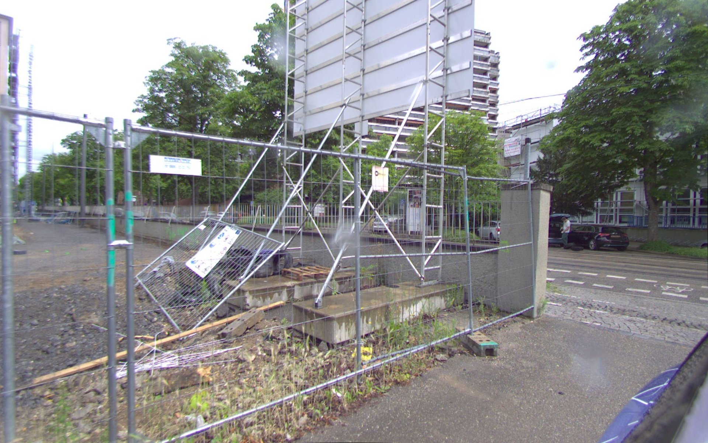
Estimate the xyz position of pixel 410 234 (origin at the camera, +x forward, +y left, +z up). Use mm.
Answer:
(7304, -1216, -329)

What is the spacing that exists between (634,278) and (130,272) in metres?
13.5

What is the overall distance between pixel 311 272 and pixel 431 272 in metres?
2.23

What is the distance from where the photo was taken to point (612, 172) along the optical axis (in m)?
25.6

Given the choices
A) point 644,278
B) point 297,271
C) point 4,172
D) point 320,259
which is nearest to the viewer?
point 297,271

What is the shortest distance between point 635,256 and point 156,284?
19.7 m

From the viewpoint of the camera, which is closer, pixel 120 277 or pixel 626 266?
pixel 120 277

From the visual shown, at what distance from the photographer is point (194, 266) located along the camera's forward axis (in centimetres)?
661

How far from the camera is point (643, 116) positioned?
1799 cm

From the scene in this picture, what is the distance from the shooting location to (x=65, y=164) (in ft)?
151

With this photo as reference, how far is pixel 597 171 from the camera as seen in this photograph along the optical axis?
23.7 m

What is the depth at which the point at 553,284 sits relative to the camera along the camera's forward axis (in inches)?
368

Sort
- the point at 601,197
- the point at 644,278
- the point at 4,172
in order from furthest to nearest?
the point at 4,172 > the point at 601,197 > the point at 644,278

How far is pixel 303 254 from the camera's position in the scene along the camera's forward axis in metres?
9.65

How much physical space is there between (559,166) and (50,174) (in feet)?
270

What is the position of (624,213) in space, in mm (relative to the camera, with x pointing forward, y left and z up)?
(31386, -23564, 320)

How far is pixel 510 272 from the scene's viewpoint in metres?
5.63

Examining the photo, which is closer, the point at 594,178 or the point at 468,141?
the point at 594,178

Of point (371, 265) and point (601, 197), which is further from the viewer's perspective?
point (601, 197)

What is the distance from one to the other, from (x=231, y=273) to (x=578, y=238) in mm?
22610

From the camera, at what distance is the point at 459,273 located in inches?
251

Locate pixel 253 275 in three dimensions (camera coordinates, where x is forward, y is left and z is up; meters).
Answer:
(6.43, 1.68, -0.98)

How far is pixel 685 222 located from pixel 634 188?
4095 mm
